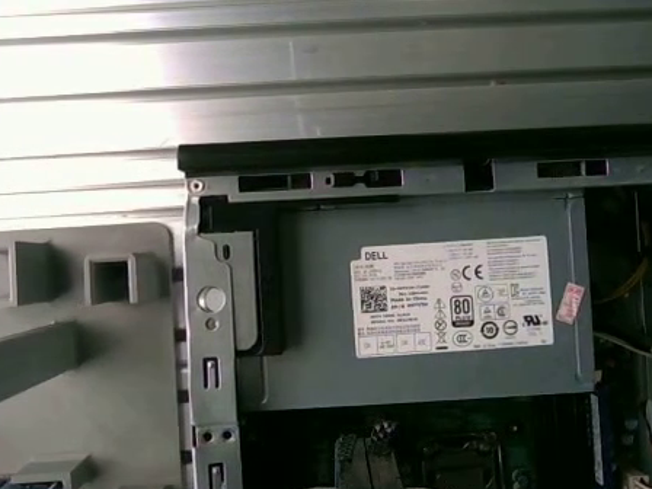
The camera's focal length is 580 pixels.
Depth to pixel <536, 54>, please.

About 0.38 m

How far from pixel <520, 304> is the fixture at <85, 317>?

About 0.28 m

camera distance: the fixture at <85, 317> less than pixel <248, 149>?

No

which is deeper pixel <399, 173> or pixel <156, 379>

Pixel <156, 379>

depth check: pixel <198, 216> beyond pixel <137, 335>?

No

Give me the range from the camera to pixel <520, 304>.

About 0.22 m

